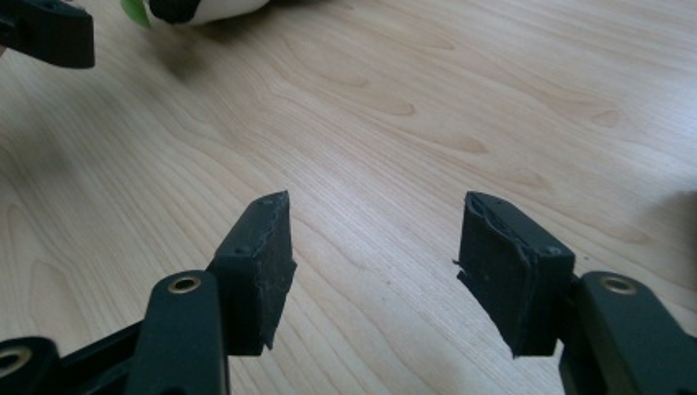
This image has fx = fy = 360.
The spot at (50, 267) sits 0.21 metres from the camera.
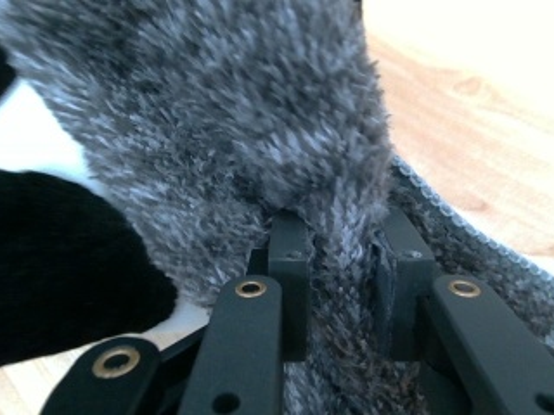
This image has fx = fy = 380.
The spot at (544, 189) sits 0.16 metres from the camera.
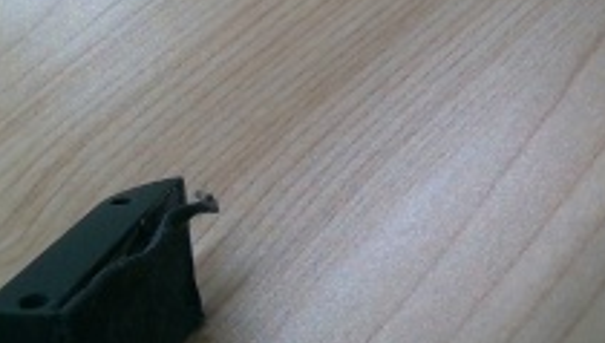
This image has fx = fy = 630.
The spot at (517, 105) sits 0.12 metres from the camera.
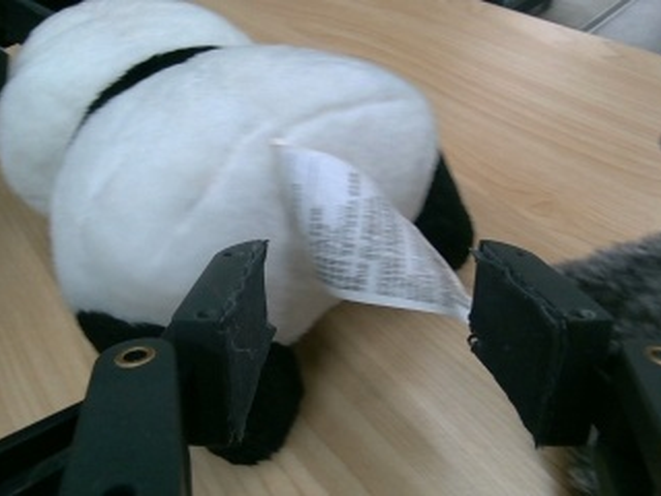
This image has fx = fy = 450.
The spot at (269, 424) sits 0.17 metres from the camera.
